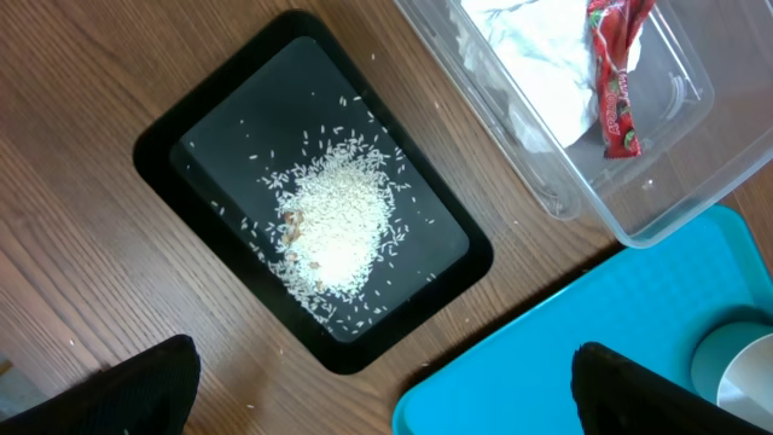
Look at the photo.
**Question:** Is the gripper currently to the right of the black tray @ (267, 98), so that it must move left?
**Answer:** Yes.

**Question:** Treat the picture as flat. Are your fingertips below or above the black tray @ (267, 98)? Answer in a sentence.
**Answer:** In the picture, the fingertips are below the black tray @ (267, 98).

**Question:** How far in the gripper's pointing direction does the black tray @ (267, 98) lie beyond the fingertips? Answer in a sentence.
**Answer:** In the gripper's forward direction, the gap from the tips to the black tray @ (267, 98) measures 282 mm.

